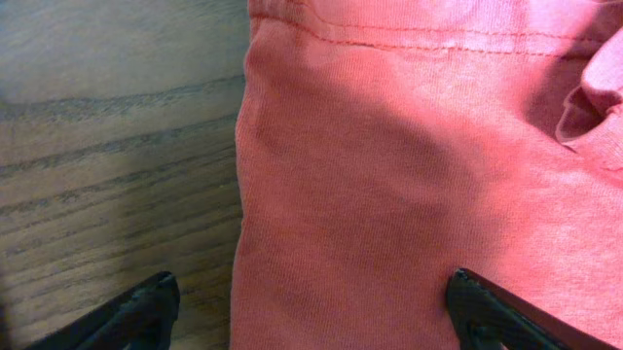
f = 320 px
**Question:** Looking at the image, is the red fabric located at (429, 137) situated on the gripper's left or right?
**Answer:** right

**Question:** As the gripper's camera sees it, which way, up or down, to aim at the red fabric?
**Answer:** up

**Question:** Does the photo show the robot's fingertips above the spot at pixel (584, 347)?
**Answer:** yes

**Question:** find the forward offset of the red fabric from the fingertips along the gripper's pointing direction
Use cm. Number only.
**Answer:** 2.3

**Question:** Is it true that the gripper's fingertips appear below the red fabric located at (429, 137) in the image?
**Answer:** yes

